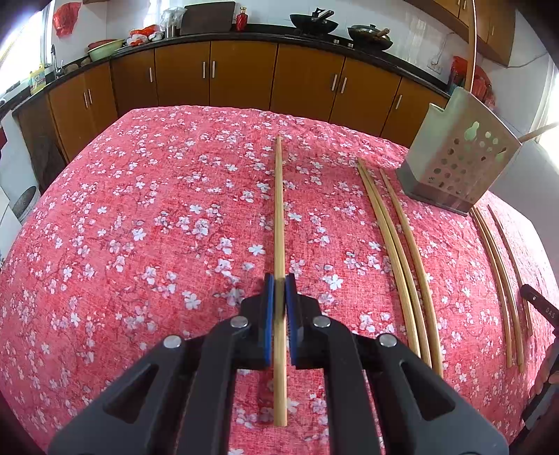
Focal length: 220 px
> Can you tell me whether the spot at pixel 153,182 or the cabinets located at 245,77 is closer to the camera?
The closer one is the spot at pixel 153,182.
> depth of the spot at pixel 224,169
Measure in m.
Approximately 0.192 meters.
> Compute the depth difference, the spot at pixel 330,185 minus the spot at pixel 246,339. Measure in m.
It's 0.128 meters deeper.
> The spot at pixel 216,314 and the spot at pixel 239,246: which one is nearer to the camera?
The spot at pixel 216,314 is nearer.
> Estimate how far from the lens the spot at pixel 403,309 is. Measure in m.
Close to 0.127 meters.
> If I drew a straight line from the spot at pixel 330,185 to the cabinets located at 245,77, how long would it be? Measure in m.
Approximately 1.166 meters.
